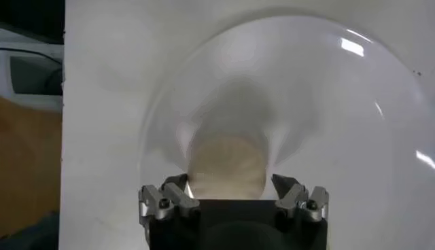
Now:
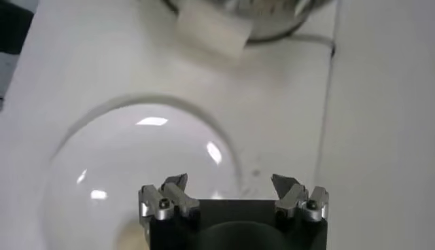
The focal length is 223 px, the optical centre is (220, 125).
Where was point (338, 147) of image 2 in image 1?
out of view
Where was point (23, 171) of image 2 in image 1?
[110, 160]
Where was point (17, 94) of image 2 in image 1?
[76, 54]
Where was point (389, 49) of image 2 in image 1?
out of view
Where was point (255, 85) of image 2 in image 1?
out of view
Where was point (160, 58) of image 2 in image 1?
out of view
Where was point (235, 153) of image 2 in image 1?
[415, 83]
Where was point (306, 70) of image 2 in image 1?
out of view
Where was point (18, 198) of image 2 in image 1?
[115, 196]
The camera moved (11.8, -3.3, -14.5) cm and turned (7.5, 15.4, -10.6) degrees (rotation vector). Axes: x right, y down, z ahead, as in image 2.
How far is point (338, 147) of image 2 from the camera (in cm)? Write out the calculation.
Same point in image 1: out of view, so can't triangulate
Depth: about 47.9 cm
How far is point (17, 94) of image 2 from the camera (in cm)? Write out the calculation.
Same point in image 1: (76, 54)
Lens distortion: small
Corrected for the turn = (76, 54) rotated by (-7.5, -15.4, 10.6) degrees = (-1, 36)
Disparity in y = 36 - 94 = -58 px
Pixels from centre = 36 - 125 = -89 px
Depth = (focal length * move down - pixels from centre * move ahead) / disparity = (223 * (-3.3) - (-89) * (-14.5)) / (-58) = (-735.9 - 1290.5) / (-58) = -2026.4 / (-58) = 34.9 cm
